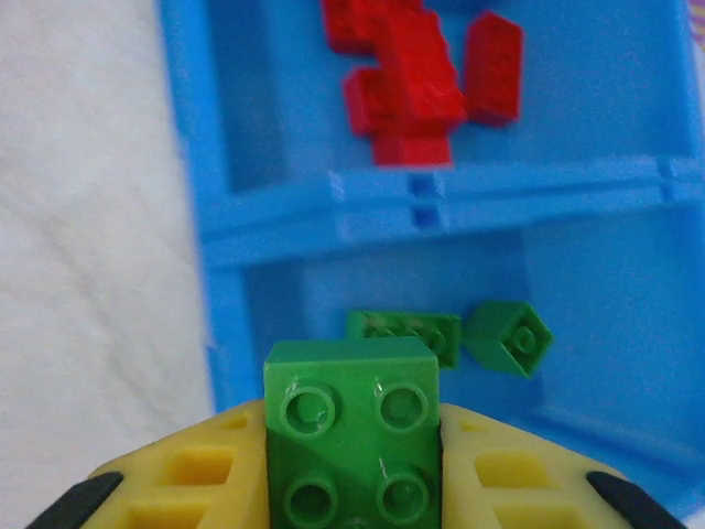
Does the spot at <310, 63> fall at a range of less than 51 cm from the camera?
Yes
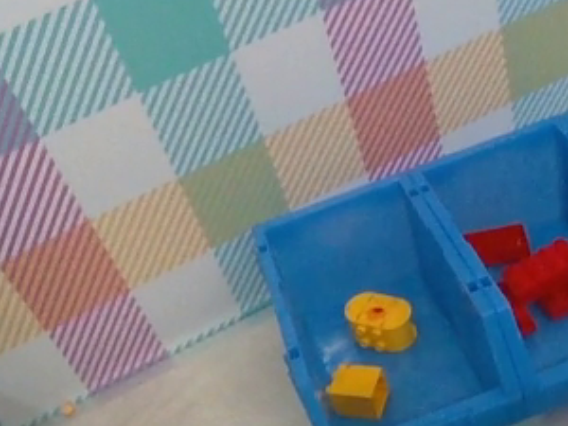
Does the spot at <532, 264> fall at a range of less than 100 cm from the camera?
Yes
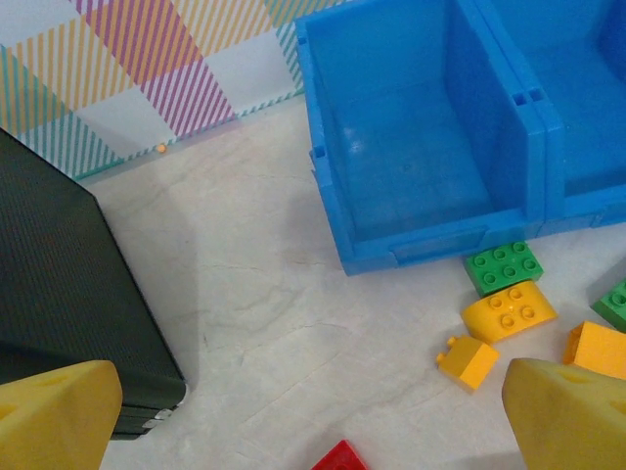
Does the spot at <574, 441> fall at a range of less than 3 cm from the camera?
No
